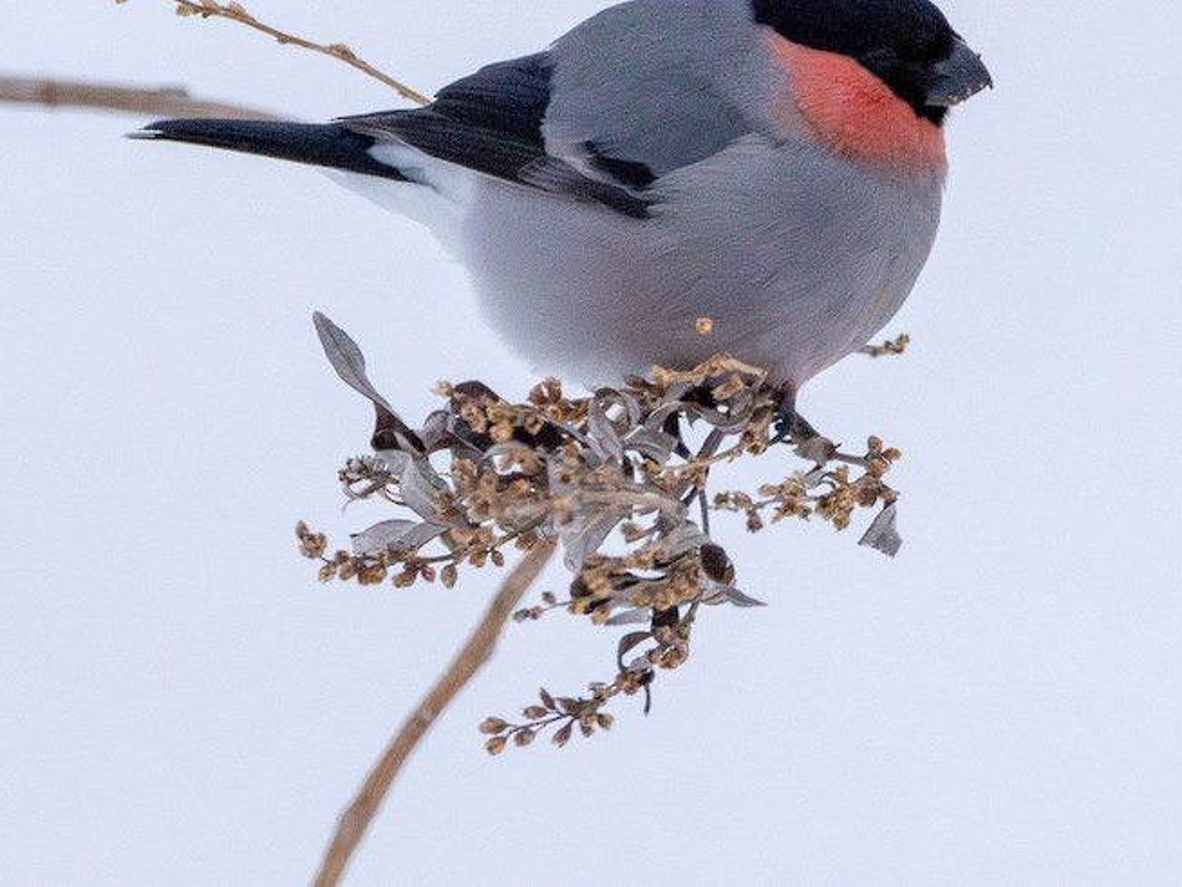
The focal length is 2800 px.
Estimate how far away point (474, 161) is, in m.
0.476
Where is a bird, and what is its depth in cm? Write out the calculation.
Pixel: (678, 174)
Edges: (132, 134), (938, 154)
Span in pixels = sqrt((938 - 132)^2 + (154 - 134)^2) = 806 px
Physical span ≈ 13.8 cm
Distance = focal length * physical span / span in pixels = 2800 * 13.8 / 806 = 47.9 cm
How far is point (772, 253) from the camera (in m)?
0.466
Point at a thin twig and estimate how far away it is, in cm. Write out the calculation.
Pixel: (431, 710)
Edges: (318, 884), (548, 541)
Span in pixels = sqrt((548 - 318)^2 + (884 - 541)^2) = 413 px
Physical span ≈ 6.8 cm
Distance = focal length * physical span / span in pixels = 2800 * 6.8 / 413 = 46.1 cm
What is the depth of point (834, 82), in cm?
48.1
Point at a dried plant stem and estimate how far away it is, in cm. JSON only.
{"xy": [253, 24], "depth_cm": 43.5}
